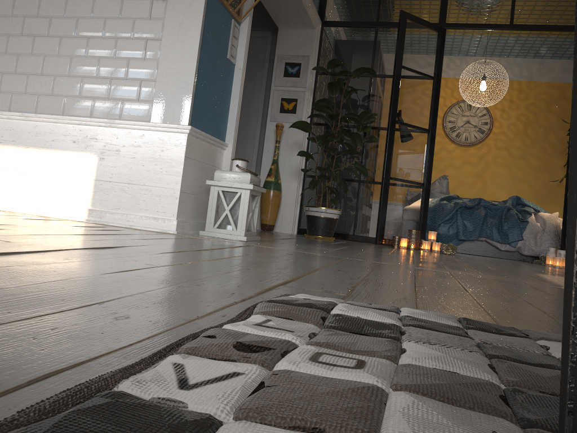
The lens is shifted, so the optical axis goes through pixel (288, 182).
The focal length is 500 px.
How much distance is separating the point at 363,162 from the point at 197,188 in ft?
8.89

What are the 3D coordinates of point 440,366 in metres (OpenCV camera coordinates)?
(0.16, 0.19, 0.51)

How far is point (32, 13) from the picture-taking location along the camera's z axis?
306 cm

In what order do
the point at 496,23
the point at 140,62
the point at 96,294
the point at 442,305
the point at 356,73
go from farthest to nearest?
the point at 496,23
the point at 356,73
the point at 140,62
the point at 442,305
the point at 96,294

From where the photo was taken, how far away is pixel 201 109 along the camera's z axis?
9.51 ft

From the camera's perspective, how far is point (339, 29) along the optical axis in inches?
217

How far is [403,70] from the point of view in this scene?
16.1 feet

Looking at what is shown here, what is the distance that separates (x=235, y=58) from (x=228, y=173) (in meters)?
0.87

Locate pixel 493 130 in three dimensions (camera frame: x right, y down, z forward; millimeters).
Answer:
(3105, -784, 7536)

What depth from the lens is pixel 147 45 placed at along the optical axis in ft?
9.33

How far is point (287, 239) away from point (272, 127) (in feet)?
6.54

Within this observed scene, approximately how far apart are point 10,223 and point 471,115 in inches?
271

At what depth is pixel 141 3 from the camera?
288 centimetres

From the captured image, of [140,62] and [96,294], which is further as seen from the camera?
[140,62]

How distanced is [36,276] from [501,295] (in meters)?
1.30

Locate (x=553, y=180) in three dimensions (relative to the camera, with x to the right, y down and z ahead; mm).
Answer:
(3860, -25, 7273)

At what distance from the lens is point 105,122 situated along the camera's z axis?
2.86 m

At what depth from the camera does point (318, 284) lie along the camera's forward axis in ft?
4.22

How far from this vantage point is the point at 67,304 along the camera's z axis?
28.4 inches

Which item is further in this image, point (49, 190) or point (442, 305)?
point (49, 190)

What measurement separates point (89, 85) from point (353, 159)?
307 centimetres

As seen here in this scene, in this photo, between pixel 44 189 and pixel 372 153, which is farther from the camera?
pixel 372 153

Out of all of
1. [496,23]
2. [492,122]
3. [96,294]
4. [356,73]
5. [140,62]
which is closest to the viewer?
[96,294]
